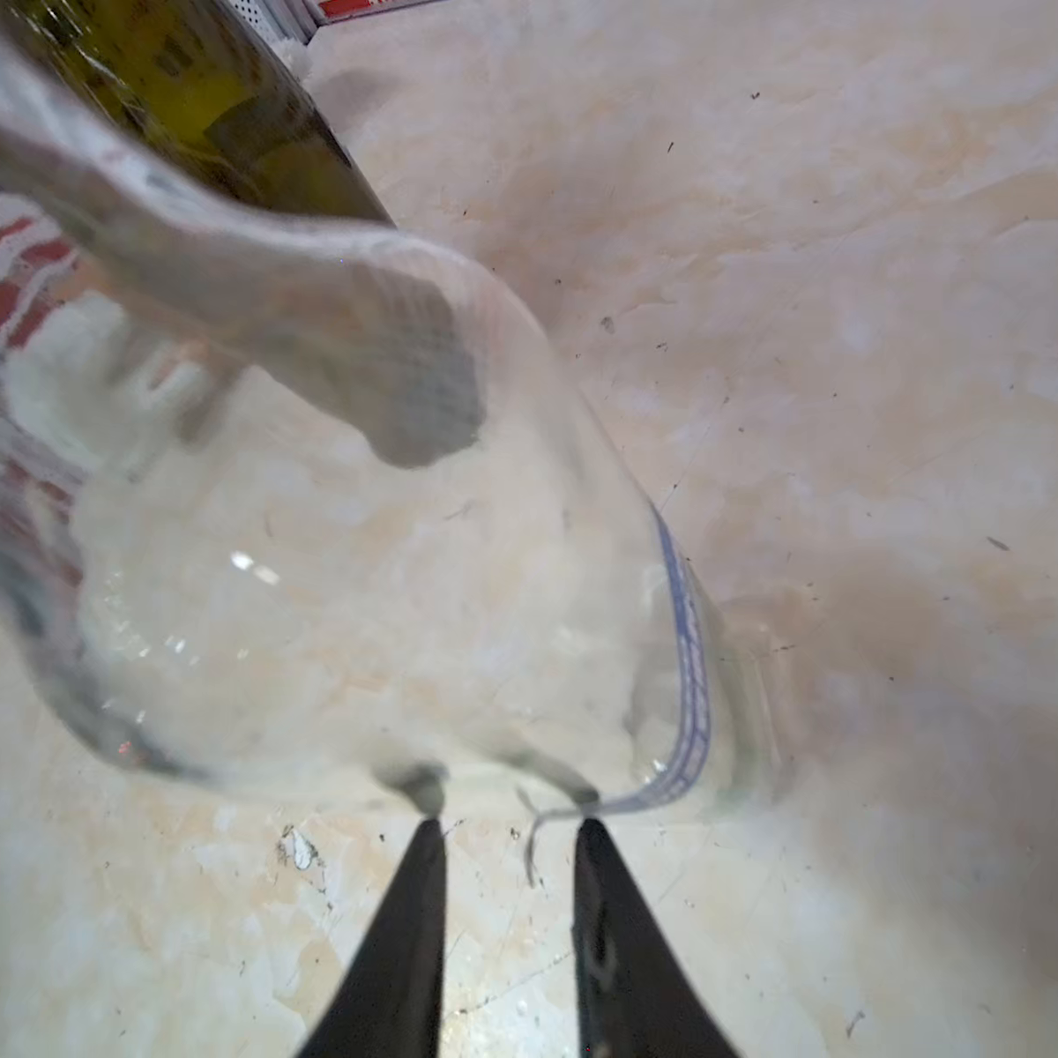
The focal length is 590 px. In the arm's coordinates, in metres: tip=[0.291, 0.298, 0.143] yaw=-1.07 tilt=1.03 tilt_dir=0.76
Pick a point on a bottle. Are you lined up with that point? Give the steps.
Bottle: at (170, 63)
Where the gripper would land if it went straight down: (652, 872)
Error right in the image ≈ -0.083 m
Error up in the image ≈ 0.189 m
Image right, in the arm's axes = (cos(yaw), sin(yaw)) = (cos(-1.07), sin(-1.07)) = (0.480, -0.877)
Image up, in the arm's axes = (-sin(yaw), cos(yaw)) = (0.877, 0.480)
Move = error right × image right + error up × image up = -0.083 × (0.480, -0.877) + 0.189 × (0.877, 0.480) = (0.126, 0.164) m
Target = tip + move = (0.291, 0.298) + (0.126, 0.164) = (0.417, 0.462) m
Distance to move = √(0.126² + 0.164²) = 0.207 m
Lined up (within 0.02 m)? 0.207 ≥ 0.02, so no
